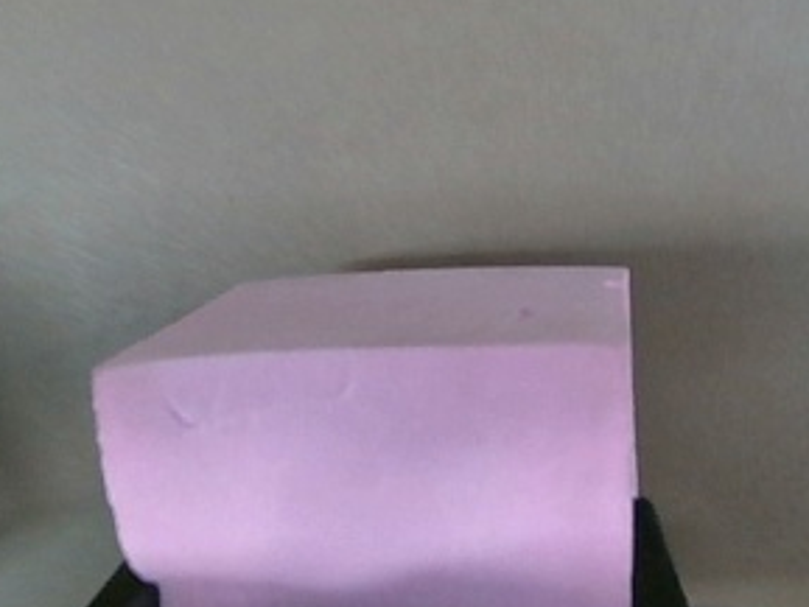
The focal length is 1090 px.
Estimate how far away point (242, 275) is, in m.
0.205
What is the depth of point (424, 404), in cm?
12.0
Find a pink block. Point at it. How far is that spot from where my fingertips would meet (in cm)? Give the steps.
Where the fingertips would meet: at (408, 544), depth ~ 16.4 cm
Pink block: at (370, 474), depth ~ 12.2 cm
Ahead = object depth - fingertip depth = 12.2 - 16.4 = -4.2 cm
Right of the fingertips ~ -0.2 cm
Down from the fingertips ~ -2.3 cm
Straight-line distance = sqrt(ahead**2 + right**2 + down**2) = sqrt((-4.2)**2 + (-0.2)**2 + (-2.3)**2) = 4.8 cm
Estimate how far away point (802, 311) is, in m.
0.187
